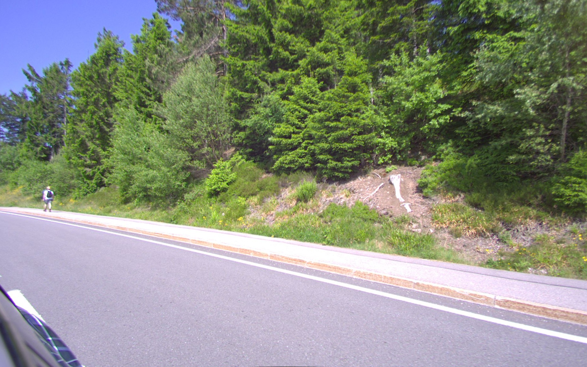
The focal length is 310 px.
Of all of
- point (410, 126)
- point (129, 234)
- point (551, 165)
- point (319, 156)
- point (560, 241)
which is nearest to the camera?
point (560, 241)

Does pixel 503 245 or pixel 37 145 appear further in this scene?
pixel 37 145

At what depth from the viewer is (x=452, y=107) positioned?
976 cm

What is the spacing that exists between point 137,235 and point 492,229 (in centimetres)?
1031

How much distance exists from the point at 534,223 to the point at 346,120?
19.5 feet

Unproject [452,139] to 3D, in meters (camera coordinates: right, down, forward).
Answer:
(5.60, -1.42, 10.48)

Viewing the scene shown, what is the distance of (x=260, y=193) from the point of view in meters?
11.9

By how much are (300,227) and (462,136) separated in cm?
606

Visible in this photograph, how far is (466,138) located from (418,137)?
1.86 meters

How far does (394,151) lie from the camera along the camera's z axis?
11.1 metres

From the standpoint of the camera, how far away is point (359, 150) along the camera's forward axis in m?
10.8

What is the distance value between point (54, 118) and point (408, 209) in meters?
50.2

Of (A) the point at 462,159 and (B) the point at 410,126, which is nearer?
(A) the point at 462,159

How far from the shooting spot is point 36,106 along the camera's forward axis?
4088cm

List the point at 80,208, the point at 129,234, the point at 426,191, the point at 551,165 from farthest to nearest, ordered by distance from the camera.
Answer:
the point at 80,208, the point at 129,234, the point at 426,191, the point at 551,165

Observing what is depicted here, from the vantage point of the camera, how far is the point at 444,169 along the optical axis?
9.55 m

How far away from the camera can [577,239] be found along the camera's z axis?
235 inches

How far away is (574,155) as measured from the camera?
6.65m

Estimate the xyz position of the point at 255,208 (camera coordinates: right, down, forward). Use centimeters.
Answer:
(-128, 97, 1170)

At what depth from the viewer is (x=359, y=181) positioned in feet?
35.3

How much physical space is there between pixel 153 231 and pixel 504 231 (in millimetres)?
9753

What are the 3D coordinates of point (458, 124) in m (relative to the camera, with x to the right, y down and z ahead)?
(6.34, -2.13, 11.42)
